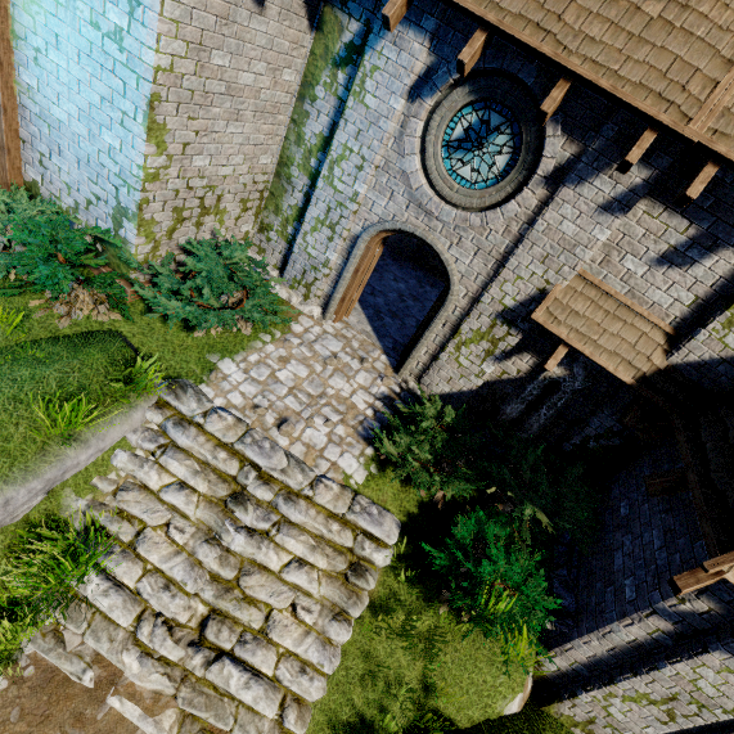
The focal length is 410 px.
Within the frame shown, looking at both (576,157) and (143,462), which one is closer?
(576,157)

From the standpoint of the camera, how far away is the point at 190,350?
24.5 feet

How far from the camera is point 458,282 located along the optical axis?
293 inches

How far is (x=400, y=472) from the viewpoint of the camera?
22.7 ft

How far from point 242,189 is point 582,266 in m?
6.41

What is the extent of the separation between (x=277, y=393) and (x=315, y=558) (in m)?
2.80

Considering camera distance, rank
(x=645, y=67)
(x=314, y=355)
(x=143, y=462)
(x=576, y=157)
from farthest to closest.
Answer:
(x=314, y=355)
(x=143, y=462)
(x=576, y=157)
(x=645, y=67)

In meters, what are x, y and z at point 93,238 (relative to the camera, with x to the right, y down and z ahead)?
(-4.72, -2.23, 7.21)

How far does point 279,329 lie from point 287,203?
8.76 feet

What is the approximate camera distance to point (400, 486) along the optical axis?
7.26 metres

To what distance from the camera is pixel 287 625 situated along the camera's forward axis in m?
6.07

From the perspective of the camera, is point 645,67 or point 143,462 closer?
point 645,67

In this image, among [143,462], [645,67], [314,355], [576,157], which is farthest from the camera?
[314,355]

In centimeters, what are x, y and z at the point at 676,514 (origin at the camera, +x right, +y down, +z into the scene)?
(437, 207, 572)

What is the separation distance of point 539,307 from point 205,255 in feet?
19.1

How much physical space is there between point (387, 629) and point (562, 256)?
6.36 metres

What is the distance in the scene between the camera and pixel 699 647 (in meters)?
4.91

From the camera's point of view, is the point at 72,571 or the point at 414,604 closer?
the point at 72,571

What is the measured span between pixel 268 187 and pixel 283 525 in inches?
260

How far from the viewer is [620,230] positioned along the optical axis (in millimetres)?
6078

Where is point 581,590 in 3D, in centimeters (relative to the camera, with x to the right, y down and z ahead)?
(341, 353, 652)

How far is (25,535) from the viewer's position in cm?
561

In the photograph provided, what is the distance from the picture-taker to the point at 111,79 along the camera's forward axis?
18.2 ft
